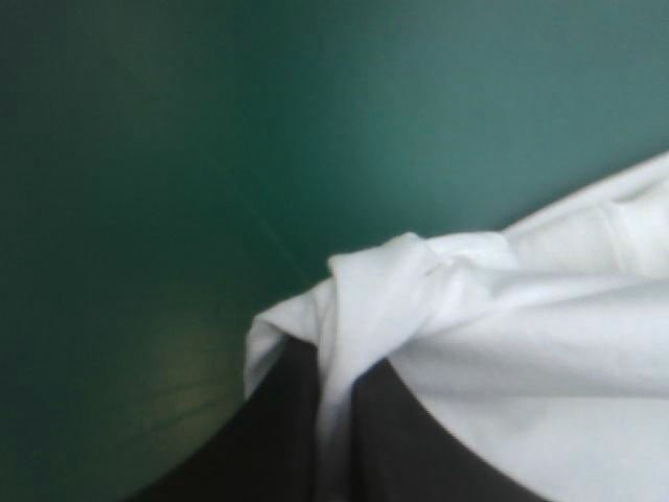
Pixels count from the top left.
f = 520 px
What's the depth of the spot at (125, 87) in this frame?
about 211 millimeters
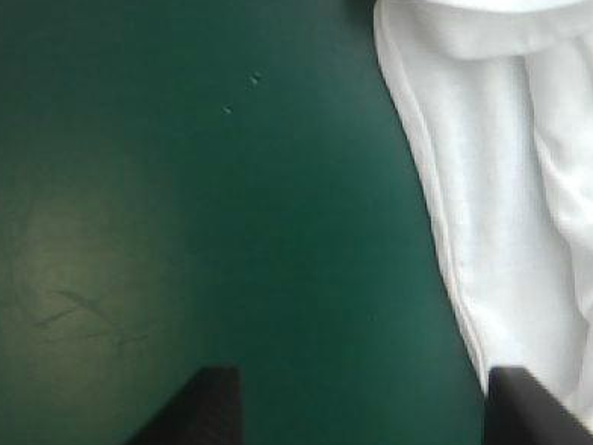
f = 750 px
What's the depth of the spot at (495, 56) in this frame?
about 234 millimeters
